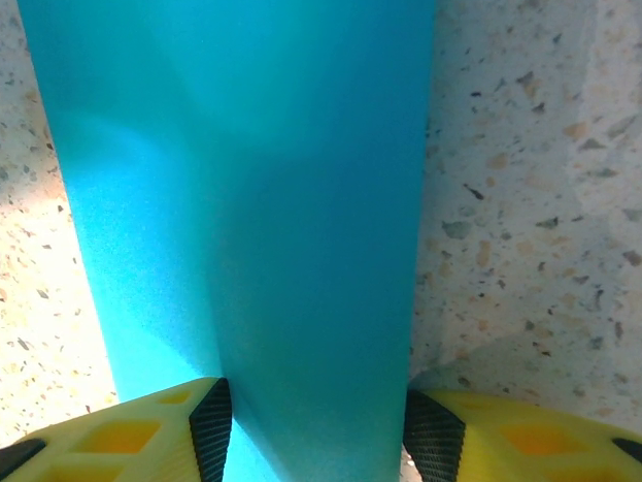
<question>Which is the more faraway one, the point at <516, 126> or the point at <311, 356>?</question>
<answer>the point at <311, 356></answer>
<question>Guess how far the point at <19, 113> is from the lens.</question>
<answer>9.4 cm</answer>
<question>What distance is the point at <182, 215> from the camera at?</question>
<answer>8.5 cm</answer>
<question>How far is the point at <19, 113> located from the point at <143, 346>?</question>
<answer>6.4 cm</answer>
<question>Estimate the camera's range to the point at <43, 161>.</question>
<answer>9.7 cm</answer>
<question>what is distance of the point at <27, 210> to the camera</question>
<answer>10.5 cm</answer>
<question>What's the z-distance of the point at <143, 346> from the camera?</question>
<answer>10.5 cm</answer>
